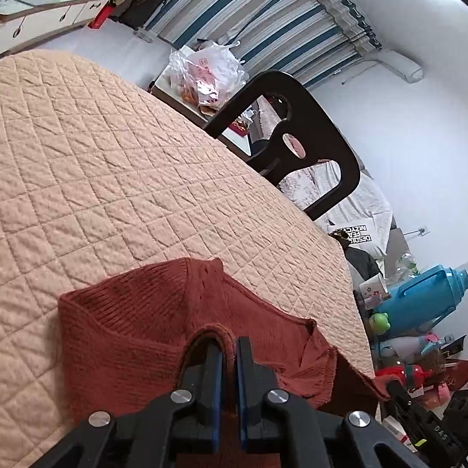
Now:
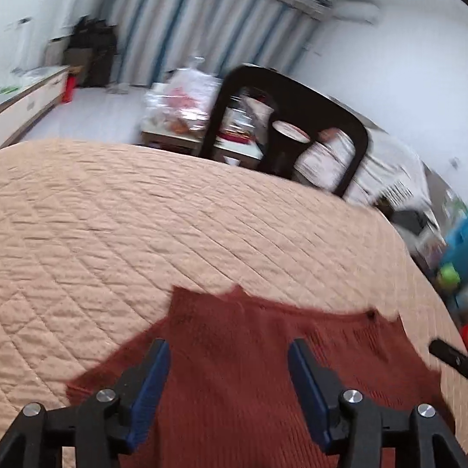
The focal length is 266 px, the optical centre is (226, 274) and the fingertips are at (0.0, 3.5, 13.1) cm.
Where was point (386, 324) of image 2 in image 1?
[319, 337]
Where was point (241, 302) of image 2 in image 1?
[217, 275]
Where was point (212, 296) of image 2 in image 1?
[195, 261]
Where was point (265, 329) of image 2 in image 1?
[228, 304]
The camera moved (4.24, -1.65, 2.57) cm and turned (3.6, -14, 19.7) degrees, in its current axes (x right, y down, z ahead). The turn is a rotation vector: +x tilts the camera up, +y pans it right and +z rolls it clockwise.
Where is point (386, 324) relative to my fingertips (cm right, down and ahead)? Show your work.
In image 1: (319, 337)
Lens distortion: too large to triangulate
Depth: about 28.4 cm
Right of the camera: about 19.9 cm
Down from the camera: about 6.2 cm
Offset = (right, down, depth) - fingertips = (19.9, 6.2, 28.4) - (0.0, 3.5, 13.1) = (19.9, 2.7, 15.3) cm
Between the fingers? no
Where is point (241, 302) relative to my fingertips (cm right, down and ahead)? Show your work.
In image 1: (217, 275)
Lens distortion: small
With the camera's turn undone = (217, 275) rotated by (-3.6, 14, -19.7) degrees = (285, 283)
Shift in x = 285 - 241 = 44 px
Pixels from centre = 285 - 226 = 59 px
Depth = (focal length * move right - pixels from centre * move ahead) / shift = (266 * 4.24 - 59 * 2.57) / 44 = (1127.84 - 151.63) / 44 = 976.21 / 44 = 22.2 cm
Right of the camera = (x - centre x) * depth / focal length = (241 - 226) * 22.2 / 266 = 1.3 cm
Down from the camera = (y - centre y) * depth / focal length = (302 - 274) * 22.2 / 266 = 2.3 cm
Offset = (right, down, depth) - fingertips = (1.3, 2.3, 22.2) - (0.0, 3.5, 13.1) = (1.3, -1.2, 9.1) cm
Between the fingers? no
